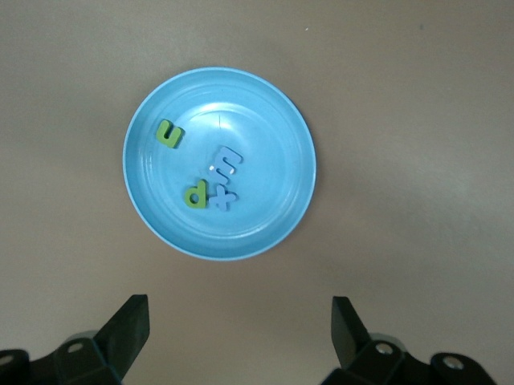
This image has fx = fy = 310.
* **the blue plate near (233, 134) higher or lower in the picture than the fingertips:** Higher
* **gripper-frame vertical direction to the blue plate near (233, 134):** Up
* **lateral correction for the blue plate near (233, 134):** Left by 0.7 inches
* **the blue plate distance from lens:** 13.0 inches
